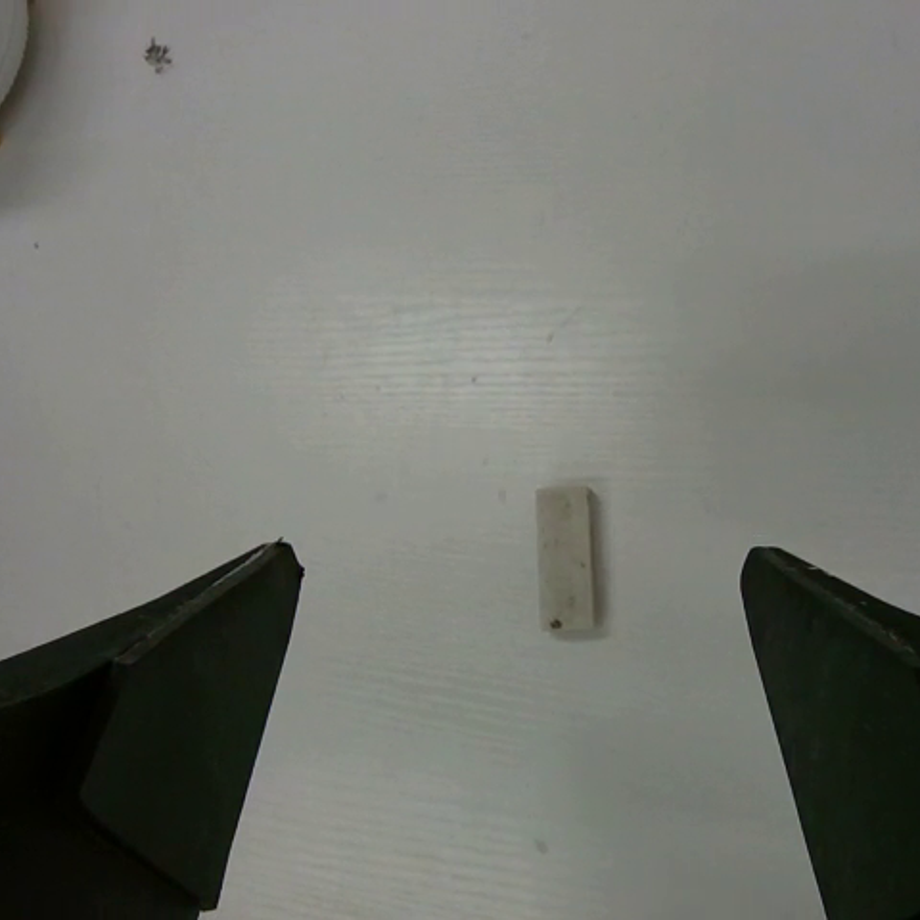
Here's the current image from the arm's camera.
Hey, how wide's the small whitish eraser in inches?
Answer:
about 0.8 in
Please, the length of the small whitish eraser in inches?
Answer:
about 2.1 in
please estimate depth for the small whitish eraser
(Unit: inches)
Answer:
about 11.3 in
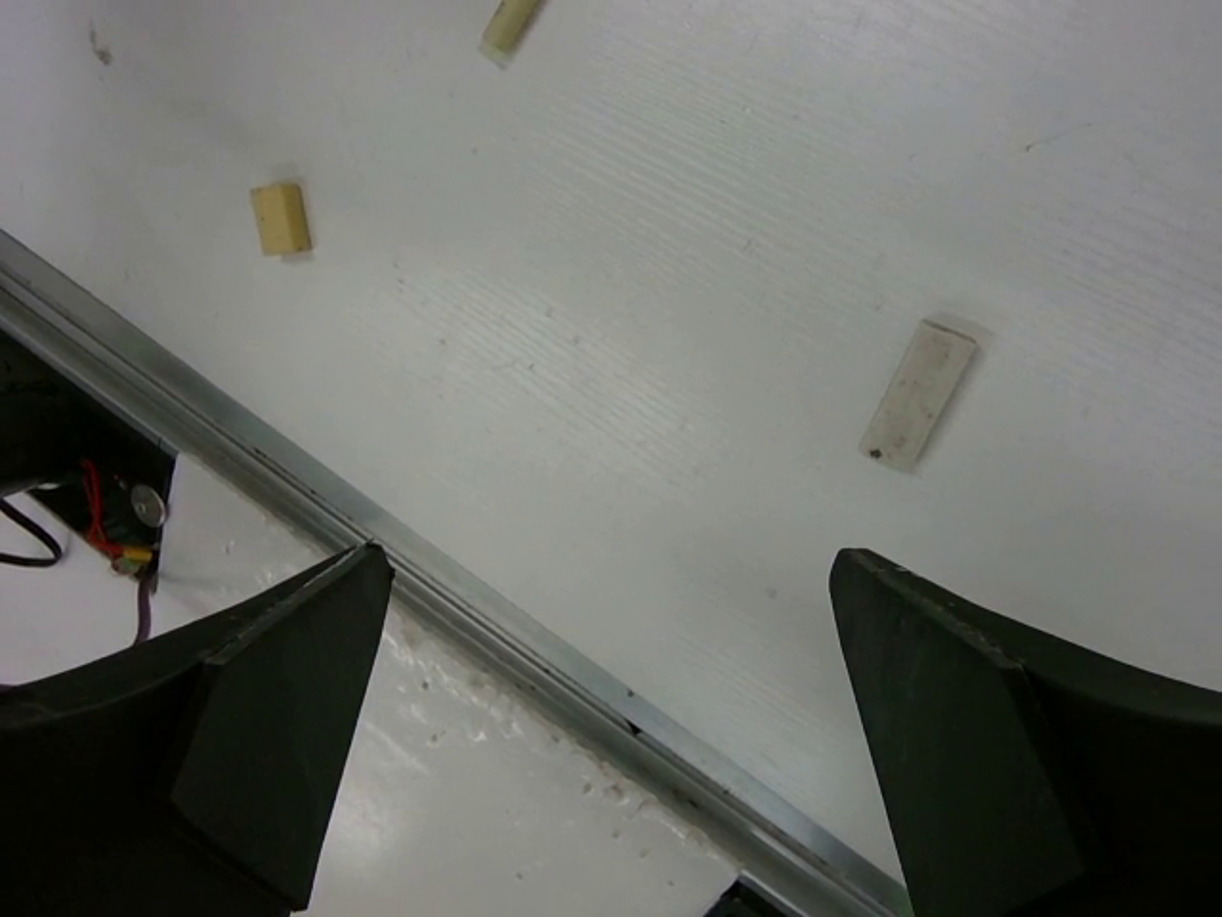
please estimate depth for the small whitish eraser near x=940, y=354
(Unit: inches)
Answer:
about 10.5 in
